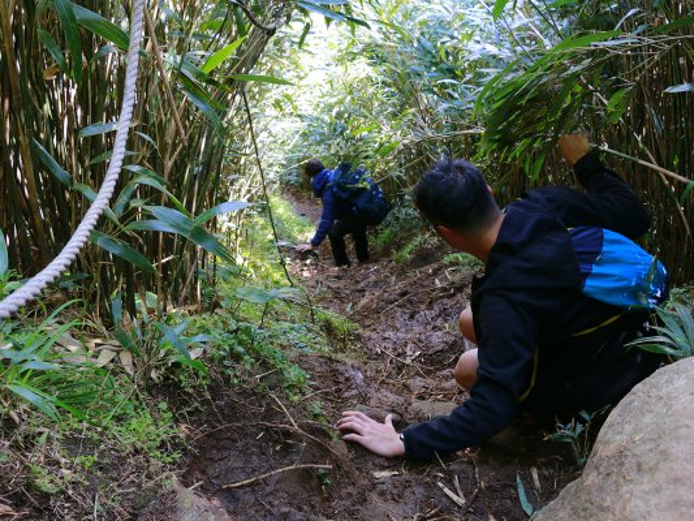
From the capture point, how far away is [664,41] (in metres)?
1.84

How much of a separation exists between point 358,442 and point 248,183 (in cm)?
315

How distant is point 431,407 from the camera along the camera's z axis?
2.28 metres

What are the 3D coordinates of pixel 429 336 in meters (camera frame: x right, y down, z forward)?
(0.43, 0.39, 3.39)

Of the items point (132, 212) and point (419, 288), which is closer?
point (132, 212)

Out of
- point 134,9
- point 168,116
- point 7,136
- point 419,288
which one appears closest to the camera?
point 134,9

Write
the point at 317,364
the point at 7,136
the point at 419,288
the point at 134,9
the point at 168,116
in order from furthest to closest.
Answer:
the point at 419,288, the point at 317,364, the point at 168,116, the point at 7,136, the point at 134,9

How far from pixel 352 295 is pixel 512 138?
2.69 meters

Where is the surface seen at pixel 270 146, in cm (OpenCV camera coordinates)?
(-71, -105, 609)

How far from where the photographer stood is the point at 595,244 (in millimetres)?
1848

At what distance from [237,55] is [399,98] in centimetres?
362

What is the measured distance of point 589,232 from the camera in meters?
1.89

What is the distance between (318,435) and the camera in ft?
6.08

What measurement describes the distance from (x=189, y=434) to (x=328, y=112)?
5.96 metres

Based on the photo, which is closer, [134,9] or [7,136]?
[134,9]

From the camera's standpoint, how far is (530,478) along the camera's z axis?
1808mm

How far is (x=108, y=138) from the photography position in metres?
1.89

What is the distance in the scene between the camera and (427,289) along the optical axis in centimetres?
428

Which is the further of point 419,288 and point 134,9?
point 419,288

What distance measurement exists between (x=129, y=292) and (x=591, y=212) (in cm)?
150

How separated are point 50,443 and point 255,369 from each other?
2.31 ft

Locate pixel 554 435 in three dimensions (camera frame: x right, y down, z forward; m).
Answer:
(0.53, 0.45, 1.68)

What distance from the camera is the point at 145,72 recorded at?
1876 millimetres
